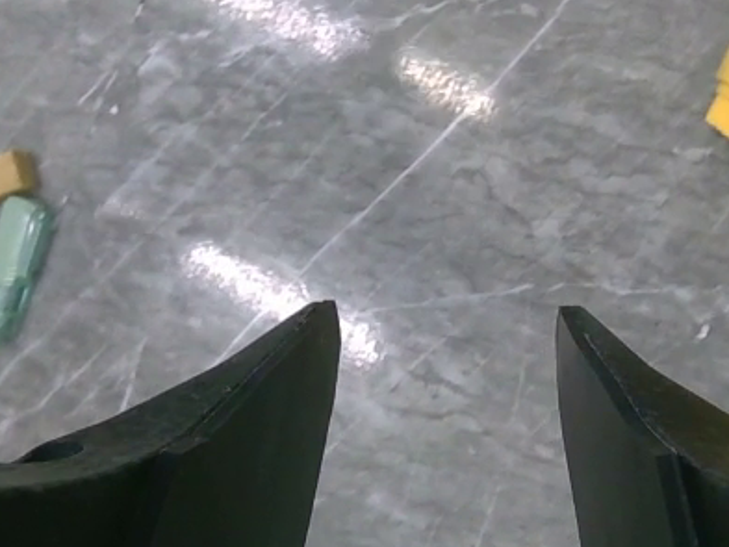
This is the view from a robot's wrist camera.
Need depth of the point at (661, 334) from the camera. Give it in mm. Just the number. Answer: 332
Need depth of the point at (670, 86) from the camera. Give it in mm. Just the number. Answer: 322
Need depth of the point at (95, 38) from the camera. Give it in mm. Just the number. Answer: 418
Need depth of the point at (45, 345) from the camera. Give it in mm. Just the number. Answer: 441
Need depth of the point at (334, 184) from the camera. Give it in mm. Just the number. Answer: 379
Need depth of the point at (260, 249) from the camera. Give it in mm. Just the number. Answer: 395
